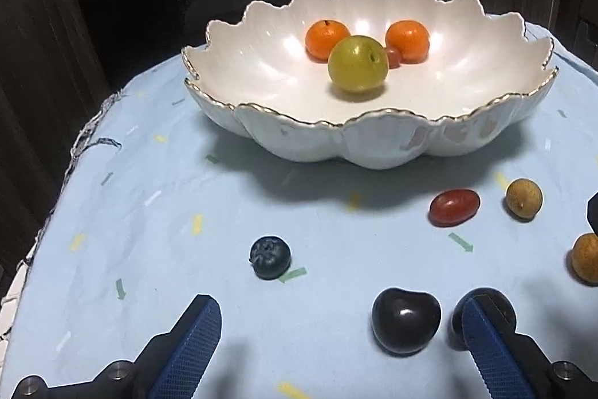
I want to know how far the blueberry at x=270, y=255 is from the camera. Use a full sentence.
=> Seen from the camera, the blueberry at x=270, y=255 lies at a depth of 6.7 inches.
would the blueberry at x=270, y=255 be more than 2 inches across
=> no
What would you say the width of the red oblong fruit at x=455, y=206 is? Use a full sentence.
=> The true width of the red oblong fruit at x=455, y=206 is 0.8 inches.
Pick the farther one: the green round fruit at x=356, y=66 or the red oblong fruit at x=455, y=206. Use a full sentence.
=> As for the green round fruit at x=356, y=66 and the red oblong fruit at x=455, y=206, the farther away is the green round fruit.
